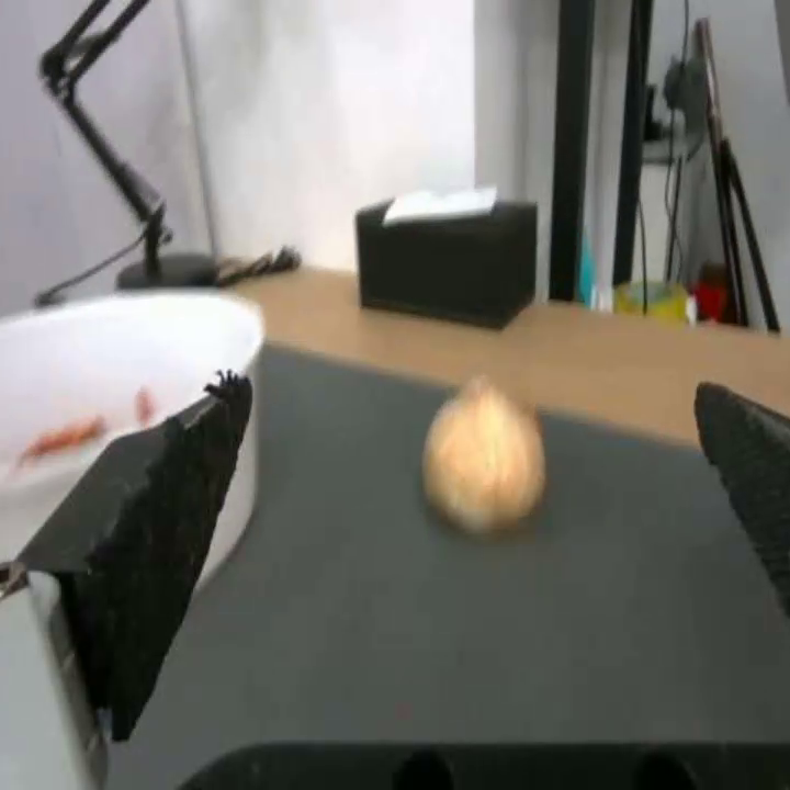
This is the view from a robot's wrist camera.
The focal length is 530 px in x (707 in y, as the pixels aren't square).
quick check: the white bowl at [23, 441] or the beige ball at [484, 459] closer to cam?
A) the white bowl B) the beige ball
B
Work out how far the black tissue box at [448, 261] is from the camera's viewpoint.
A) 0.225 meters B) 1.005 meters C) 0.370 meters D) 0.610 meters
D
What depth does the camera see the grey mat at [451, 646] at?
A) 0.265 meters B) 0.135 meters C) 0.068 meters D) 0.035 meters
A
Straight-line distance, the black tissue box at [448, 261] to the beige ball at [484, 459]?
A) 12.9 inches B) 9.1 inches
A
